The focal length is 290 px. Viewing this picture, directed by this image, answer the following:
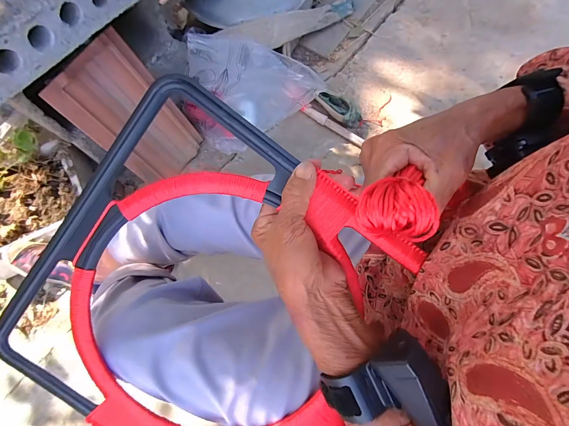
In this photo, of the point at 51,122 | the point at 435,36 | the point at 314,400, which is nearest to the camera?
the point at 314,400

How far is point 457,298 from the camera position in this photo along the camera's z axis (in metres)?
0.22

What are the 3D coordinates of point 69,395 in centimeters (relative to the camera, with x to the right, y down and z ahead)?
(-21.4, 18.2, 28.6)

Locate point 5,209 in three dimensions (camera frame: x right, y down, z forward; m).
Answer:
(-0.672, -0.009, 0.693)

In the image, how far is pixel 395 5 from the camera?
1.12m

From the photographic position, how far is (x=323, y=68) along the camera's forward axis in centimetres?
101.3

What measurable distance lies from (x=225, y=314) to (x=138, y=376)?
0.10 m

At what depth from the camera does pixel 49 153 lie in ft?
2.40

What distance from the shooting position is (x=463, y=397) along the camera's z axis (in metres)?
0.17

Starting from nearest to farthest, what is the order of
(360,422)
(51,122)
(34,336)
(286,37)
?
(360,422) < (51,122) < (34,336) < (286,37)

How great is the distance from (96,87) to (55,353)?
62.6 cm

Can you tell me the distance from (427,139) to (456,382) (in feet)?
0.54

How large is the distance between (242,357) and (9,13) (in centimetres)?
59.4

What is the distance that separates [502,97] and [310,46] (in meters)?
0.94

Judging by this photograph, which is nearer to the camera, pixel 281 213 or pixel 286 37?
pixel 281 213

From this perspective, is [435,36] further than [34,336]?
Yes

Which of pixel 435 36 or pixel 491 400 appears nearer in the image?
pixel 491 400

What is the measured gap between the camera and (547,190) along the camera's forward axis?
17.2 cm

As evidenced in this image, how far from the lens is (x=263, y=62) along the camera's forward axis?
770mm

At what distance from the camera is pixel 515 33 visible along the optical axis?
3.550 ft

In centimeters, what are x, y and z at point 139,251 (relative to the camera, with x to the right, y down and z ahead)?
(-24.2, 6.4, 48.0)

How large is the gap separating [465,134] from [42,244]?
817 millimetres

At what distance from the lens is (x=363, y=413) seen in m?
0.21
